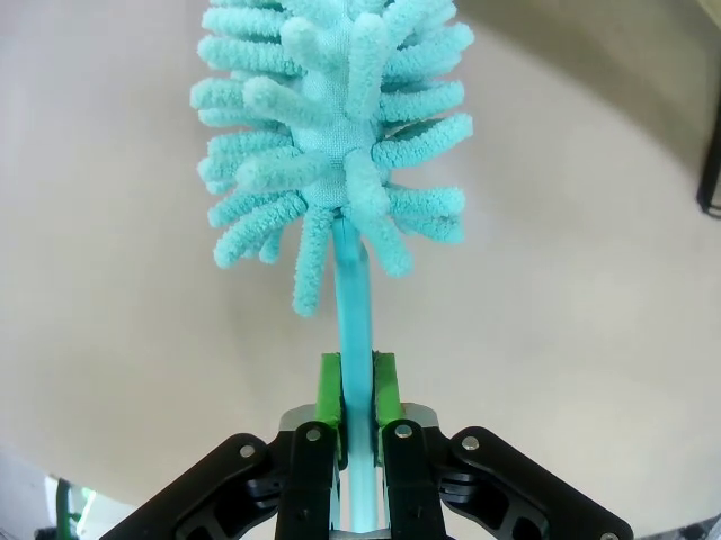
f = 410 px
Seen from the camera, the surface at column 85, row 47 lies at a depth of 171 millimetres.
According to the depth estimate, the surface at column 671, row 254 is 258 millimetres from the camera.
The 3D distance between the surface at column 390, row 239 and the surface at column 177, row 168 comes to 155 millimetres.
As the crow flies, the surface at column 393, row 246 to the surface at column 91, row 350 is 229 millimetres.
